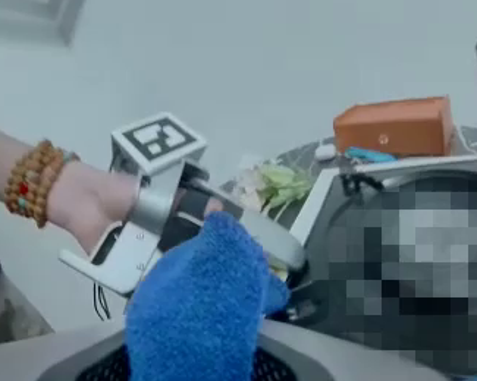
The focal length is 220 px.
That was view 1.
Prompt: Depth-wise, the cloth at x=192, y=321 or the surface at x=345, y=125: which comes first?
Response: cloth at x=192, y=321

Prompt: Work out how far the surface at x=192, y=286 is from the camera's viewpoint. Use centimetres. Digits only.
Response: 7.5

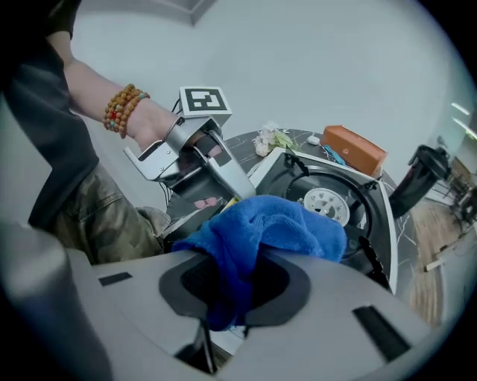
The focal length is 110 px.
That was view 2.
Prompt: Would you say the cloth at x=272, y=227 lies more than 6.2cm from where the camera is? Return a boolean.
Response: true

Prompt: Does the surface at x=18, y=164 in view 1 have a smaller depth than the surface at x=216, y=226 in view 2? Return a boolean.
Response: false

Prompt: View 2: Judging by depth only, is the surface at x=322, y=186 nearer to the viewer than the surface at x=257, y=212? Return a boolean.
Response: false

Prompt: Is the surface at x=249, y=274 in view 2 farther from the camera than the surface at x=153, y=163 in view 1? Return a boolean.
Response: false

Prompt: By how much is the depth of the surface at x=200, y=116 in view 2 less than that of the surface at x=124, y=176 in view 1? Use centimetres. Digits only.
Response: 3.8

